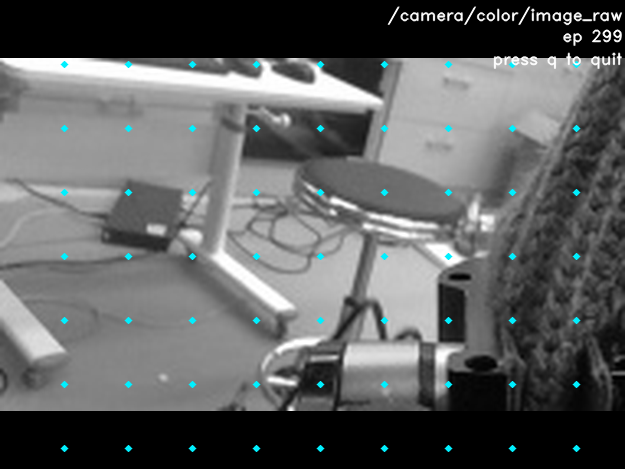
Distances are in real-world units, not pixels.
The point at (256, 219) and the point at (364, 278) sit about 4.3 ft from each other.
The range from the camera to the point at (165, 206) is 8.0 ft.
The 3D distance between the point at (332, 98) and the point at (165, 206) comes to 3.2 ft.
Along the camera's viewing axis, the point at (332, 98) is 5.3 ft out.
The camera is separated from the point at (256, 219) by 8.7 ft.
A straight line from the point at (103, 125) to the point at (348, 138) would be 4.5 ft long.
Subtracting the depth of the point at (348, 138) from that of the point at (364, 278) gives -5.4 ft.
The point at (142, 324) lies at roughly 6.0 ft from the camera.
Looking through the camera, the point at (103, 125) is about 6.0 ft away.
